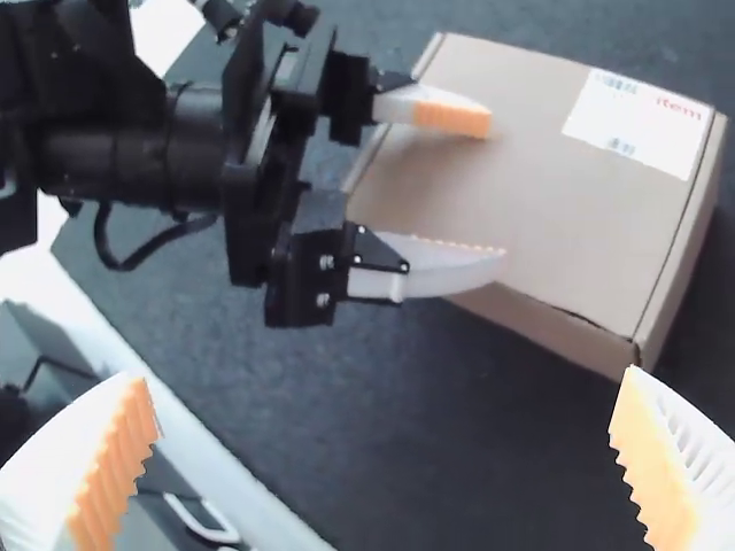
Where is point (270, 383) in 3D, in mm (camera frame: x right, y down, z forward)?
(-71, 64, 418)

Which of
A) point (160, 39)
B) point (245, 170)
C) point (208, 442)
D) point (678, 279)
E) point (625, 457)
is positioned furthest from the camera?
point (160, 39)

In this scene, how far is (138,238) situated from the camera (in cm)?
53.0

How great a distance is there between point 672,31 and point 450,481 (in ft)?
1.162

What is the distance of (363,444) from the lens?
37.5 cm

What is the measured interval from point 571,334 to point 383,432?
13.9 centimetres

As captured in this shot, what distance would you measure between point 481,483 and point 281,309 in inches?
6.83

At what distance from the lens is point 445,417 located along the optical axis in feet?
1.183

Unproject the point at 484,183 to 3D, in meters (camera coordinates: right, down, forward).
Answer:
(0.051, -0.050, 0.294)

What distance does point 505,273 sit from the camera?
273 mm

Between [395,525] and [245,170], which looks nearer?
[245,170]

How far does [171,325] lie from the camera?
1.559ft

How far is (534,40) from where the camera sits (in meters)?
0.432

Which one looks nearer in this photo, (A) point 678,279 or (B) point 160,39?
(A) point 678,279

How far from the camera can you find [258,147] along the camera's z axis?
0.211 meters

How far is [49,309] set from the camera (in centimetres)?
55.7

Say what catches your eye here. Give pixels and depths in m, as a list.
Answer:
- box [574, 218]: 0.269 m

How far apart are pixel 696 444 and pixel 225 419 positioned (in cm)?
36.6
